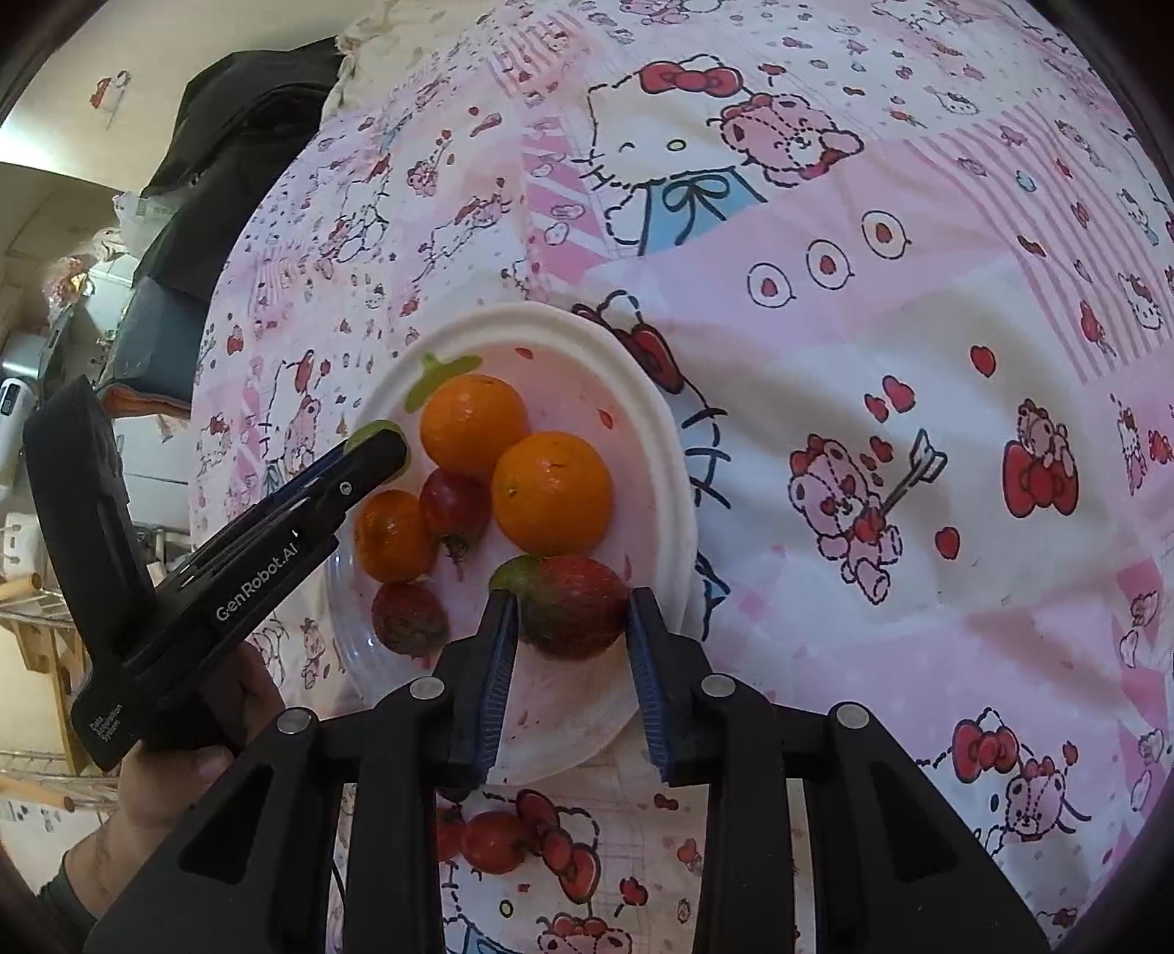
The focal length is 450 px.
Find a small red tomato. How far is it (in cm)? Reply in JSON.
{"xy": [458, 508], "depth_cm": 18.0}
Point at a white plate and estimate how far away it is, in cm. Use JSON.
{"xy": [577, 379], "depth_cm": 16.7}
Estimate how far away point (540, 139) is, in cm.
19.8
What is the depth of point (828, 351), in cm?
11.0
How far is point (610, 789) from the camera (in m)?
0.140
